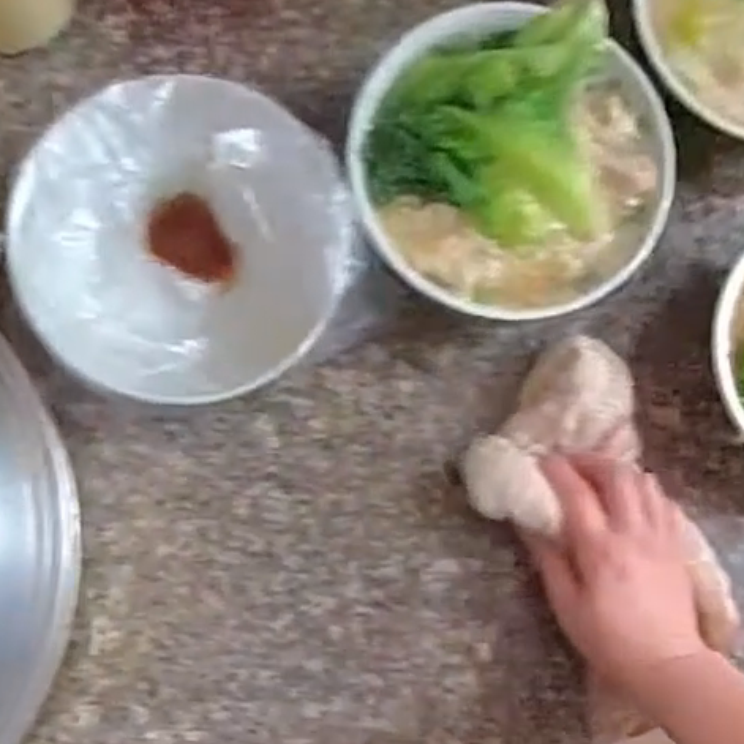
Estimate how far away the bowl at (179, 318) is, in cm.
51.7
